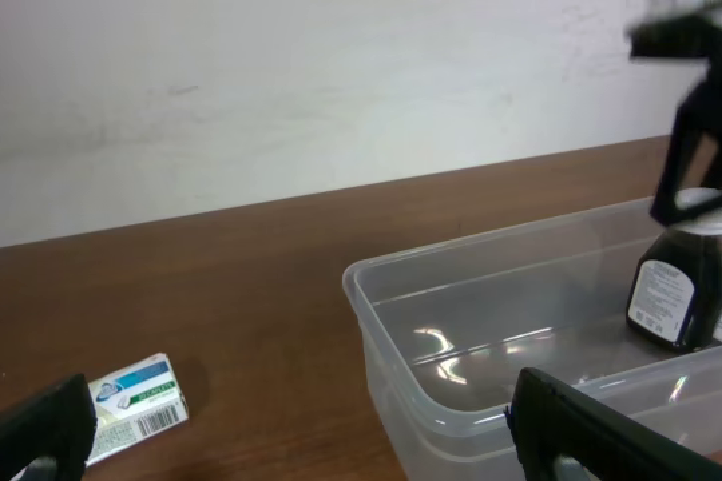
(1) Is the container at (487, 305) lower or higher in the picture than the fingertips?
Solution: Higher.
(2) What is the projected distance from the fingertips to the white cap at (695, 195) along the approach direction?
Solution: 18.7 centimetres.
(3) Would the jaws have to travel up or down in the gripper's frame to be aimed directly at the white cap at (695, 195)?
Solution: Down.
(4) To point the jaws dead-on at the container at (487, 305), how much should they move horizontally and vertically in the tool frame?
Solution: Right 13.2 centimetres; down 10.8 centimetres.
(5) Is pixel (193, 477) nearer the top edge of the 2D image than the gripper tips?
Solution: No.
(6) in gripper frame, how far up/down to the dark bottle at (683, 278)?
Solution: Down 7.4 centimetres.
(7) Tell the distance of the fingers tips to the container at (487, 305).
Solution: 25.7 centimetres.
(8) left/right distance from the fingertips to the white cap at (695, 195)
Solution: Right 24.6 centimetres.
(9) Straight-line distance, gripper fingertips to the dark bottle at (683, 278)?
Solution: 31.3 centimetres.
